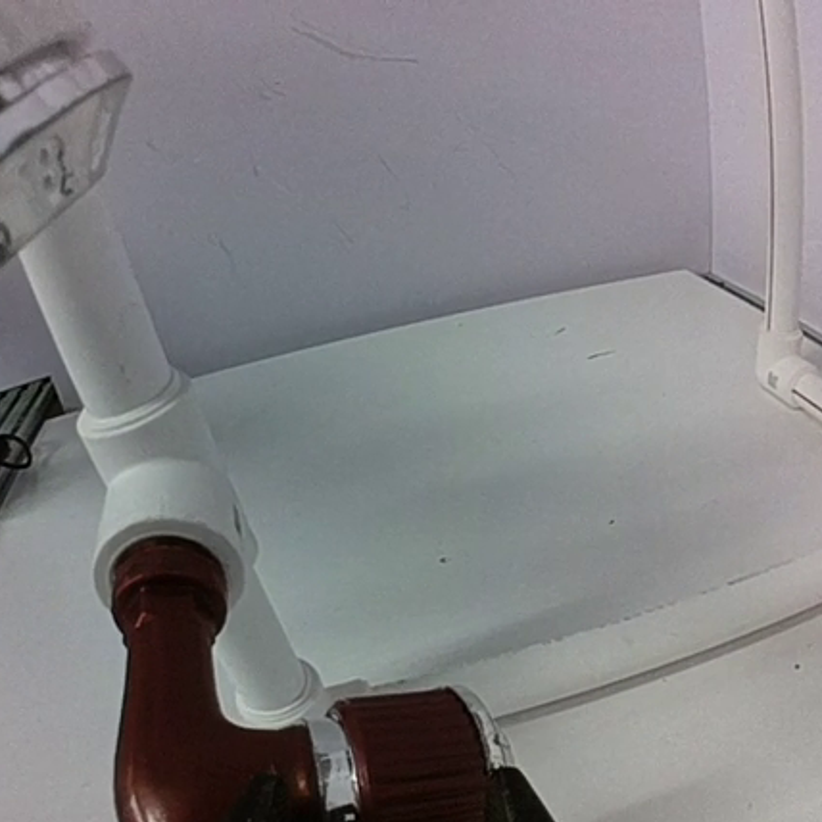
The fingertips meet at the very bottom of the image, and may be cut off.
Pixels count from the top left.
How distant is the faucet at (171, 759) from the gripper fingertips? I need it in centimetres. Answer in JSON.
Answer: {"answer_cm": 4.2}
